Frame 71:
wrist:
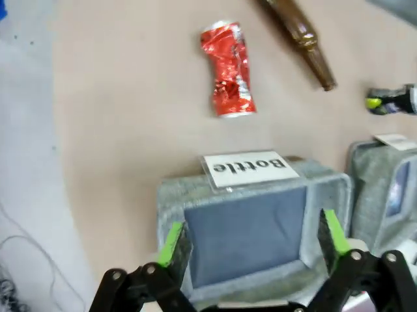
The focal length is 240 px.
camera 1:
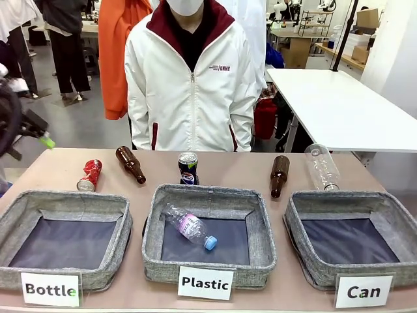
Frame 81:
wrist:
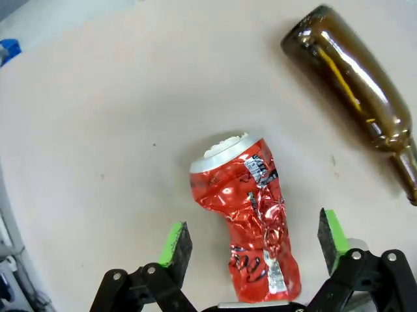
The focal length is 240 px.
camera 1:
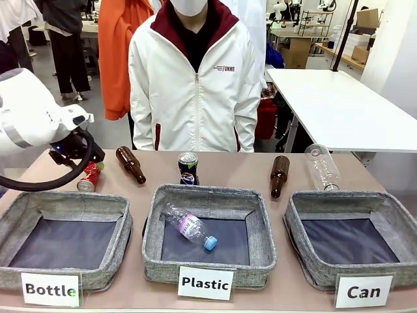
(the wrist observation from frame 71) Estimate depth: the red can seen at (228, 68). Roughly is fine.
Maybe 11 inches.
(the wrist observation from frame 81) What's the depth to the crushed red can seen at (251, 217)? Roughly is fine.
Maybe 6 inches.
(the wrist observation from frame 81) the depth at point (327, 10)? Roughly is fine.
It's about 5 inches away.
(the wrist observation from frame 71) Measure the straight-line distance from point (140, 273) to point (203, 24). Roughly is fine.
About 12 inches.
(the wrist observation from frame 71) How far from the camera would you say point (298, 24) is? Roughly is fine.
11 inches or so.
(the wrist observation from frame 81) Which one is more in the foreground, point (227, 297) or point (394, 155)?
Going with point (394, 155).
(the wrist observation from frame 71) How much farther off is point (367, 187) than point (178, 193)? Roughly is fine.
Close to 3 inches.
